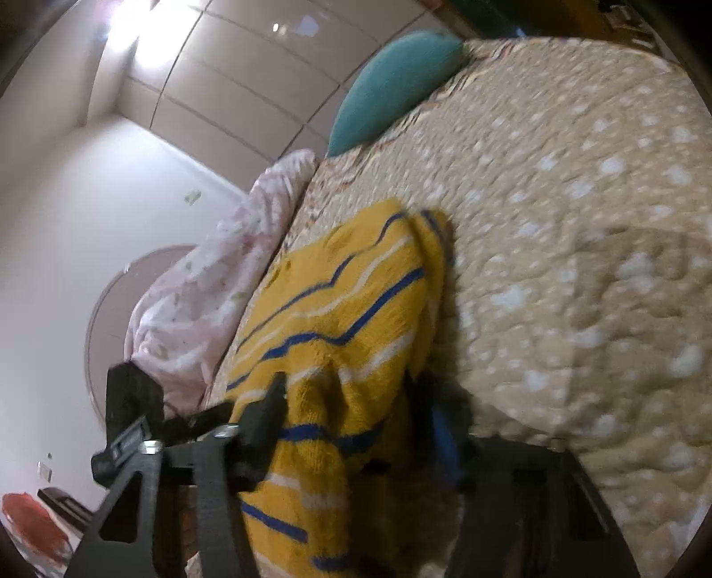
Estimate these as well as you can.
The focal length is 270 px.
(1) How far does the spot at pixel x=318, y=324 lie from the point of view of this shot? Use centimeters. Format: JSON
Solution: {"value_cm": 12.4}
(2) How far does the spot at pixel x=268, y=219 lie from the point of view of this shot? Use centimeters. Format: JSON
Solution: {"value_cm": 81.6}
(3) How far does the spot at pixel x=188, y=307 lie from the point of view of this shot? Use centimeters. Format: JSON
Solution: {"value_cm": 63.2}
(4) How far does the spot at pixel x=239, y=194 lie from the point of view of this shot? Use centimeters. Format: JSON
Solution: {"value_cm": 214.3}
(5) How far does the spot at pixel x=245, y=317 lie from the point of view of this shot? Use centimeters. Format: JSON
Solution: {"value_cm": 62.8}
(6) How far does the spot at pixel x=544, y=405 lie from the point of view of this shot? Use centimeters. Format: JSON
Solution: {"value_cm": 7.2}
